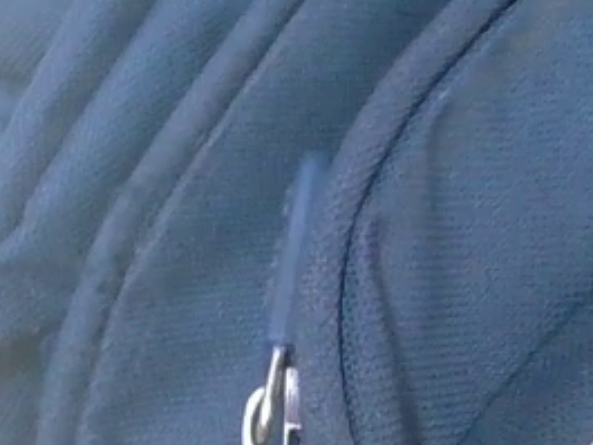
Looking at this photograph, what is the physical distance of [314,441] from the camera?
3.40 inches

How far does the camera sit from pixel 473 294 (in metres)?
0.10

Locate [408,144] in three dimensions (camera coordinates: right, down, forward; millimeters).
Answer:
(13, -9, 102)

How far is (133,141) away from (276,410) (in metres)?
0.05

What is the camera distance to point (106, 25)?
0.13 meters

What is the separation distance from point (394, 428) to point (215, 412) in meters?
0.04

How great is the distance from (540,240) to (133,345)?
5.5 cm

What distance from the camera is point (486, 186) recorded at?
10.4 centimetres

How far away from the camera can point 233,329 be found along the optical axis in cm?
11.7

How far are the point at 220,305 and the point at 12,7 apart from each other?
58 mm

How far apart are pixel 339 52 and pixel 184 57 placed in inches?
0.87

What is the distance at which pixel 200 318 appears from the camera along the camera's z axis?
0.386 ft

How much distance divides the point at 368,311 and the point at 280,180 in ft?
0.09

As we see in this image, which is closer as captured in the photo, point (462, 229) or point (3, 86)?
point (462, 229)

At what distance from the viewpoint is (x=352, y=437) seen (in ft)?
0.28

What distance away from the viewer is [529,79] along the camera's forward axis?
10.7 cm

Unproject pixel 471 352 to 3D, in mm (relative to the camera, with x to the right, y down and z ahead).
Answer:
(20, 15, 97)

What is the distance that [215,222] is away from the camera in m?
0.12

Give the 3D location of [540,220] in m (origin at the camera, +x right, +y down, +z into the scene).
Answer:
(0.029, 0.000, 0.104)
